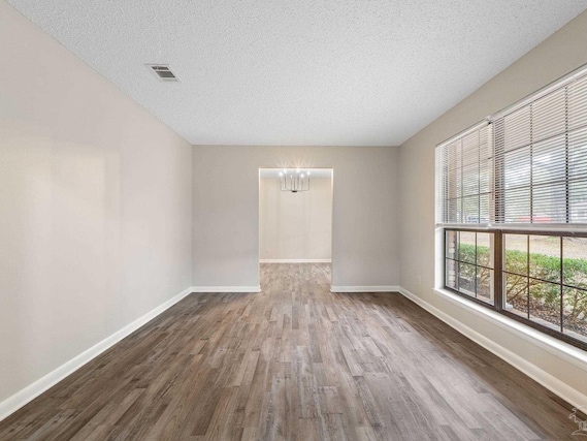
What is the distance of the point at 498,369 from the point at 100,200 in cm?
393

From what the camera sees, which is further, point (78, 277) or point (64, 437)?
point (78, 277)

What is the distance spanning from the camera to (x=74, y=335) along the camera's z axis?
8.23 feet

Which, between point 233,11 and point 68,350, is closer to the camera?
point 233,11

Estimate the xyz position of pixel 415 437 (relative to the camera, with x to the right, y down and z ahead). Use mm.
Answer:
(710, 1261, 1674)

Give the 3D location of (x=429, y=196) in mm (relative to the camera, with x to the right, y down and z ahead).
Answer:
(1979, -342, 4169)

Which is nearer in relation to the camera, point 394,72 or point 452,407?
point 452,407

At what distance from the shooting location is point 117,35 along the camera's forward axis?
2244 mm

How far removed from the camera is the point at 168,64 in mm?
2627

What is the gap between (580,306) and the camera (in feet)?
7.51

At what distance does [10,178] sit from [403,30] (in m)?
2.91

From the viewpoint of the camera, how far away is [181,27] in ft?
7.00

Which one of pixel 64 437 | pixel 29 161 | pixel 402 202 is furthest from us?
pixel 402 202

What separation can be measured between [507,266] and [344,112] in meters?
2.51

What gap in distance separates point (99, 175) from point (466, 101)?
396cm

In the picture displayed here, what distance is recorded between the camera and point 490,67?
262 cm

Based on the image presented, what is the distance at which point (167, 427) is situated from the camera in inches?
70.4

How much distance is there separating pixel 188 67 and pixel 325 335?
3.07 metres

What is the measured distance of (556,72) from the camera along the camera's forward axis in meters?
2.13

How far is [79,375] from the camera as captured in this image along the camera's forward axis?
2418 mm

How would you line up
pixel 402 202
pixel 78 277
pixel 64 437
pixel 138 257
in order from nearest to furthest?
pixel 64 437
pixel 78 277
pixel 138 257
pixel 402 202

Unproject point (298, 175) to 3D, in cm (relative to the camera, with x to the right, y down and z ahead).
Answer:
(17, -139, 891)

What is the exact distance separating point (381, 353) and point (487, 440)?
1.17 meters
